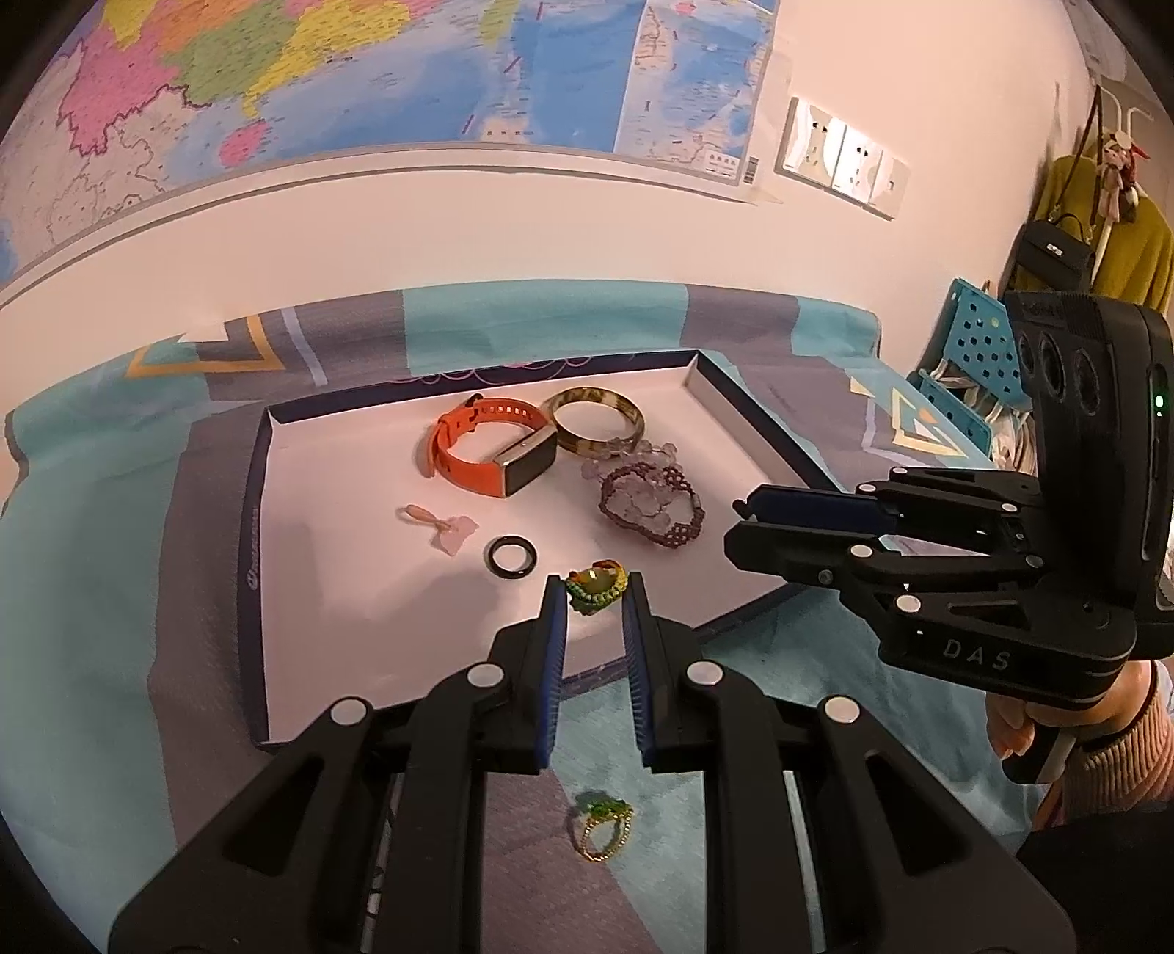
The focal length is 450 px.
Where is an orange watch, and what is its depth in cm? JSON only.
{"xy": [503, 475], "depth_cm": 21.6}
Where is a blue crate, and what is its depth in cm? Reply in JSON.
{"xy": [960, 415], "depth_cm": 66.0}
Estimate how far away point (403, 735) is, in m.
0.066
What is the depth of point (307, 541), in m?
0.184
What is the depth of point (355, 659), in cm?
15.2
